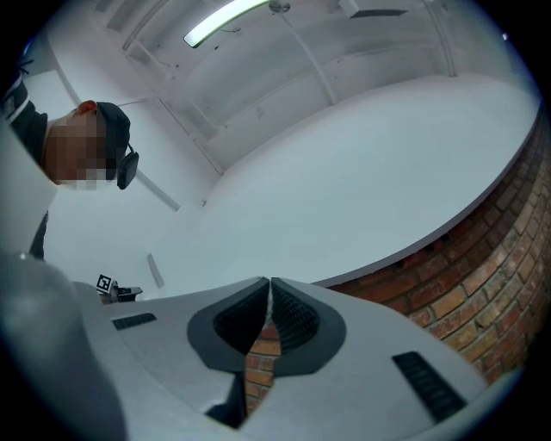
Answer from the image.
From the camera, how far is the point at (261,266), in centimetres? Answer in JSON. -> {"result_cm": 39.7}
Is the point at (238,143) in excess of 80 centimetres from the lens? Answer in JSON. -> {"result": true}
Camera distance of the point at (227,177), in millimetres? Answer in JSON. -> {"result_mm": 1461}
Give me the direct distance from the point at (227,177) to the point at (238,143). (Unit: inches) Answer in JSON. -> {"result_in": 21.1}
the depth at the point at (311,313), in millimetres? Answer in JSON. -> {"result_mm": 62}
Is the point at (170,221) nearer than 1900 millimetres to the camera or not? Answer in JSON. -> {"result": true}
